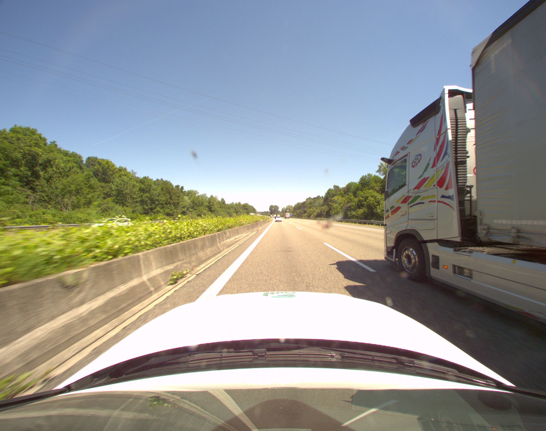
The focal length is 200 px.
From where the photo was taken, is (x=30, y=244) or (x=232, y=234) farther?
(x=232, y=234)

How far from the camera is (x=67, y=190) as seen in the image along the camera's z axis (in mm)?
32843

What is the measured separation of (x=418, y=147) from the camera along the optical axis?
4.48 metres

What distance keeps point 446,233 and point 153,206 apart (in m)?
53.9

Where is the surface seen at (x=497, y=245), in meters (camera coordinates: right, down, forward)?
(3.07, 0.43, 2.83)

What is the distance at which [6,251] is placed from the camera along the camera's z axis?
2474 millimetres

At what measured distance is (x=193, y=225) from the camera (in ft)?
24.7

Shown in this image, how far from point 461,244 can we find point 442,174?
1275 mm

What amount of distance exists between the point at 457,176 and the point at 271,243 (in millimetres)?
9255

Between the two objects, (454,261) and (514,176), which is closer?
(514,176)

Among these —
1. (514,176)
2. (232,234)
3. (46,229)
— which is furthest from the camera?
(46,229)

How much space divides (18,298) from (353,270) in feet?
19.9

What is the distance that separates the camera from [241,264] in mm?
6666

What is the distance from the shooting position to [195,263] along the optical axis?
6296 mm

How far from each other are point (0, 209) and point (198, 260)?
2697 centimetres

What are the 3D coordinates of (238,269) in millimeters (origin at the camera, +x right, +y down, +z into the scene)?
(-1114, 1589, 5960)

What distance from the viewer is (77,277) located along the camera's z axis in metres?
2.81

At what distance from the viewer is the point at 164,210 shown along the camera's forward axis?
157ft

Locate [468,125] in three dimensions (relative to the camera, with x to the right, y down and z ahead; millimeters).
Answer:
(3081, -1404, 3278)

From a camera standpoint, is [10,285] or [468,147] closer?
[10,285]

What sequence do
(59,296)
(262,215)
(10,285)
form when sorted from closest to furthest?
(10,285), (59,296), (262,215)

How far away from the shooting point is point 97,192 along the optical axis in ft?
119

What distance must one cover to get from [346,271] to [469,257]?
272 centimetres
